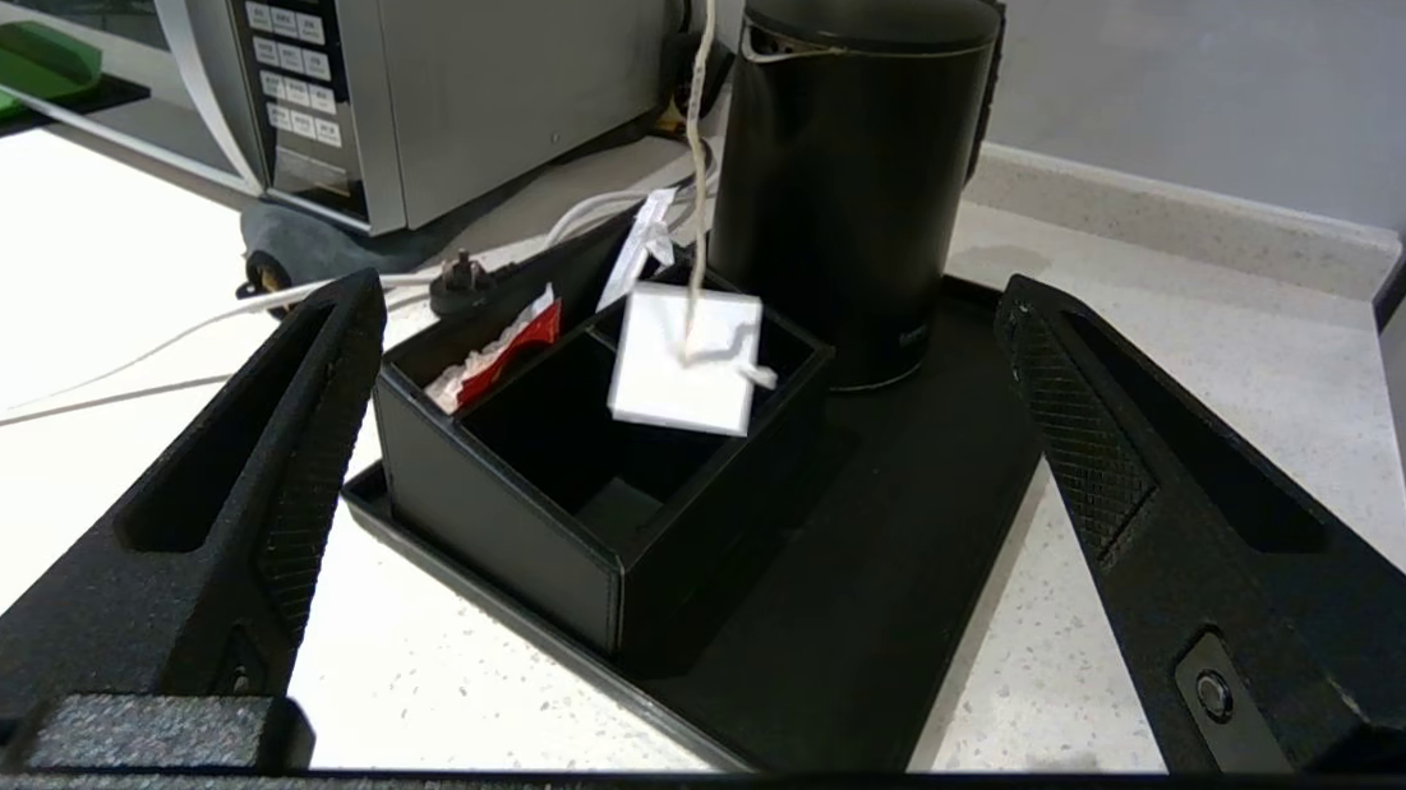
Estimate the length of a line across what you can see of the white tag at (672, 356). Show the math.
Physical span ≈ 5.4 cm
Opposite edges: (618, 349), (755, 368)
Apparent span = √((755 − 618)² + (368 − 349)²) = 138 px
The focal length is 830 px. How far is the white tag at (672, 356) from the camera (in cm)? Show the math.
Depth = focal length × physical span / apparent span = 830 × 5.4 / 138 = 32.5 cm
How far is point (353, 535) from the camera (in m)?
0.358
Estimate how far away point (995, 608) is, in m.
0.332
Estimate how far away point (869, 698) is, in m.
0.290
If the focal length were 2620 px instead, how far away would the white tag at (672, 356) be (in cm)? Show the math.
Depth = focal length × physical span / apparent span = 2620 × 5.4 / 138 = 102.5 cm
